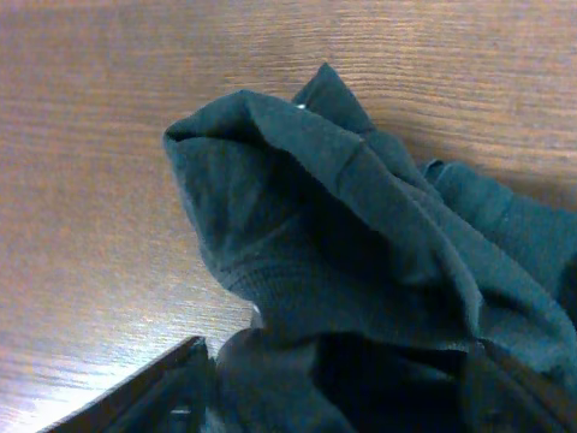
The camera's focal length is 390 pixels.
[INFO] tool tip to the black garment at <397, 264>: 30 millimeters
